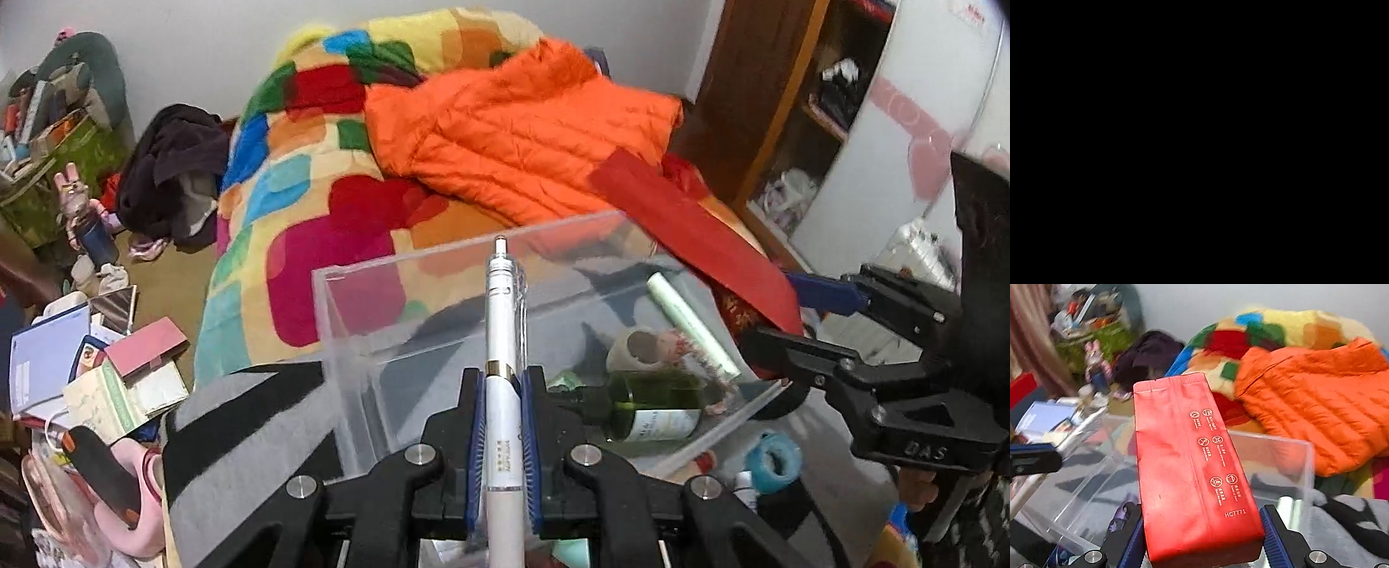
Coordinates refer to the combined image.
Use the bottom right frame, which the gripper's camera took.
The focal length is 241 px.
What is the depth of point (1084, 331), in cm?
145.8
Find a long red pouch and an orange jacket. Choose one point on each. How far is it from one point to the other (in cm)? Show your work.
Long red pouch: at (1189, 473), depth ≈ 11.9 cm
Orange jacket: at (1324, 411), depth ≈ 41.9 cm
Difference in the image plane ≈ 26.0 cm
Depth difference = 41.9 - 11.9 = 30.0 cm
Total distance = √(difference in the image plane² + depth difference²) = √(26.0² + 30.0²) = 39.7 cm
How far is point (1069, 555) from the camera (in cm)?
20.4
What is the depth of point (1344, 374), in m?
0.48
